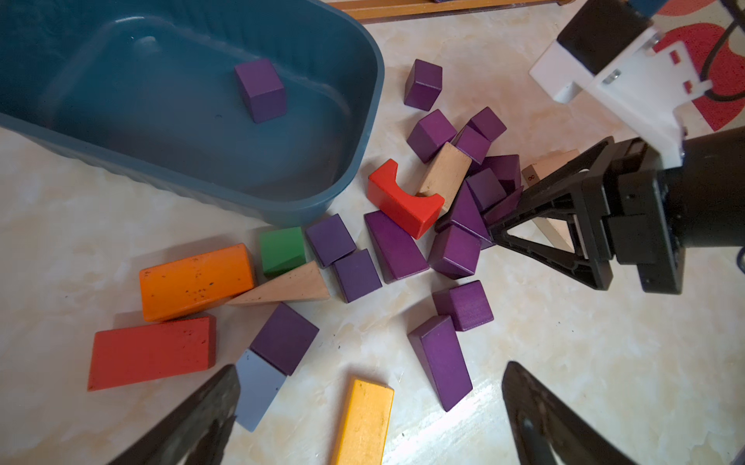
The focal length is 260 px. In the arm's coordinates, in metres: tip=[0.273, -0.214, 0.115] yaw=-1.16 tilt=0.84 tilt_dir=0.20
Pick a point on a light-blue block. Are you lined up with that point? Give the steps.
Light-blue block: pixel (260, 378)
Going straight down, the gripper lands at: (335, 350)
Gap right in the picture ~ -0.046 m
Gap up in the picture ~ -0.010 m
Picture right, in the arm's axes = (cos(yaw), sin(yaw)) = (cos(-1.16), sin(-1.16)) = (0.399, -0.917)
Picture up, in the arm's axes = (-sin(yaw), cos(yaw)) = (0.917, 0.399)
Move = gap right * picture right + gap up * picture up = -0.046 * (0.399, -0.917) + (-0.010) * (0.917, 0.399) = (-0.028, 0.038) m
New position = tip + move = (0.273, -0.214) + (-0.028, 0.038) = (0.245, -0.176) m
Distance to move = sqrt((-0.028)**2 + 0.038**2) = 0.047 m
Lined up (within 0.02 m)? 0.047 >= 0.02, so no
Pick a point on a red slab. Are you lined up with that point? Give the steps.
Red slab: pixel (138, 354)
Going straight down, the gripper lands at: (335, 350)
Gap right in the picture ~ -0.117 m
Gap up in the picture ~ 0.002 m
Picture right, in the arm's axes = (cos(yaw), sin(yaw)) = (cos(-1.16), sin(-1.16)) = (0.399, -0.917)
Picture up, in the arm's axes = (-sin(yaw), cos(yaw)) = (0.917, 0.399)
Move = gap right * picture right + gap up * picture up = -0.117 * (0.399, -0.917) + 0.002 * (0.917, 0.399) = (-0.045, 0.108) m
New position = tip + move = (0.273, -0.214) + (-0.045, 0.108) = (0.228, -0.106) m
Distance to move = sqrt((-0.045)**2 + 0.108**2) = 0.117 m
Lined up (within 0.02 m)? 0.117 >= 0.02, so no
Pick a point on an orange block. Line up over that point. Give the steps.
Orange block: pixel (187, 286)
Going straight down, the gripper lands at: (335, 350)
Gap right in the picture ~ -0.093 m
Gap up in the picture ~ 0.037 m
Picture right, in the arm's axes = (cos(yaw), sin(yaw)) = (cos(-1.16), sin(-1.16)) = (0.399, -0.917)
Picture up, in the arm's axes = (-sin(yaw), cos(yaw)) = (0.917, 0.399)
Move = gap right * picture right + gap up * picture up = -0.093 * (0.399, -0.917) + 0.037 * (0.917, 0.399) = (-0.003, 0.100) m
New position = tip + move = (0.273, -0.214) + (-0.003, 0.100) = (0.270, -0.114) m
Distance to move = sqrt((-0.003)**2 + 0.100**2) = 0.100 m
Lined up already (within 0.02 m)? 0.100 >= 0.02, so no
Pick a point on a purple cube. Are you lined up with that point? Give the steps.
Purple cube: pixel (262, 89)
Going straight down, the gripper lands at: (335, 350)
Gap right in the picture ~ -0.068 m
Gap up in the picture ~ 0.179 m
Picture right, in the arm's axes = (cos(yaw), sin(yaw)) = (cos(-1.16), sin(-1.16)) = (0.399, -0.917)
Picture up, in the arm's axes = (-sin(yaw), cos(yaw)) = (0.917, 0.399)
Move = gap right * picture right + gap up * picture up = -0.068 * (0.399, -0.917) + 0.179 * (0.917, 0.399) = (0.137, 0.134) m
New position = tip + move = (0.273, -0.214) + (0.137, 0.134) = (0.410, -0.080) m
Distance to move = sqrt(0.137**2 + 0.134**2) = 0.192 m
Lined up (within 0.02 m)? 0.192 >= 0.02, so no
